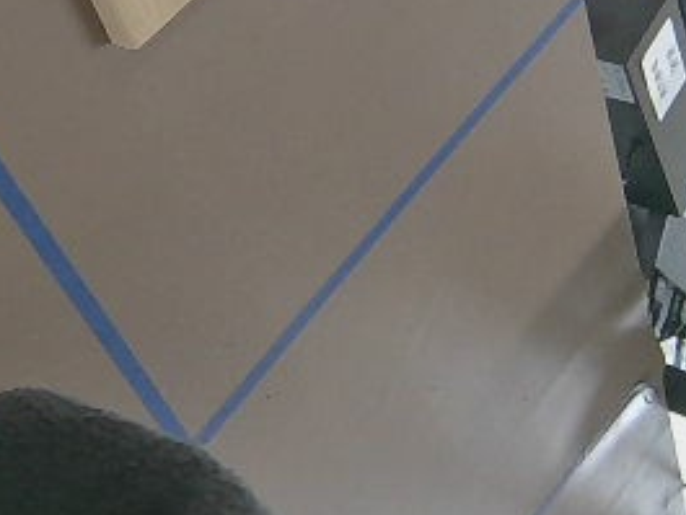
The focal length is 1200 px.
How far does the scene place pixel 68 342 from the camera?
55.0 centimetres

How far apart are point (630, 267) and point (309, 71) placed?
1.521ft

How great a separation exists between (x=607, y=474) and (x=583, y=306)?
0.708ft

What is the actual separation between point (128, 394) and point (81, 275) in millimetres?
78

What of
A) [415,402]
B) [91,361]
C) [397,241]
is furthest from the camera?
[415,402]

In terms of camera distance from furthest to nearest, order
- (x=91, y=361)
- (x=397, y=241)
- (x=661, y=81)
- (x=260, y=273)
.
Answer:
(x=661, y=81), (x=397, y=241), (x=260, y=273), (x=91, y=361)

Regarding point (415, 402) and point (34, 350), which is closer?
point (34, 350)

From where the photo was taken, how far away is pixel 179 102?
556mm

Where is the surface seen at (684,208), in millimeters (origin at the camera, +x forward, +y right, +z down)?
(1161, 312, -47)

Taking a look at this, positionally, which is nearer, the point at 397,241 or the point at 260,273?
the point at 260,273

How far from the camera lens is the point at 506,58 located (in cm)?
76.1

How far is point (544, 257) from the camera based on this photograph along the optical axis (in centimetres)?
88.5

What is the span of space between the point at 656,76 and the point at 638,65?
0.04 metres

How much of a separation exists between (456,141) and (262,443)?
218 millimetres

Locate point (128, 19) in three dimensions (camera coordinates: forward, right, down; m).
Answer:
(0.497, -0.090, -0.100)

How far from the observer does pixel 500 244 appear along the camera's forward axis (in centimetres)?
83.1

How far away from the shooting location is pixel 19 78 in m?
0.48

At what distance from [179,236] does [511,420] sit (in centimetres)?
41.6

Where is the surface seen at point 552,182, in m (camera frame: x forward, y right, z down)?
(0.857, 0.143, -0.053)

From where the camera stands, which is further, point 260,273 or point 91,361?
point 260,273

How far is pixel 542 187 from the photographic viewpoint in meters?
0.85

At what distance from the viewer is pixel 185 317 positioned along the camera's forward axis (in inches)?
23.89

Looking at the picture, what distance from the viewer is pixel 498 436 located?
919mm
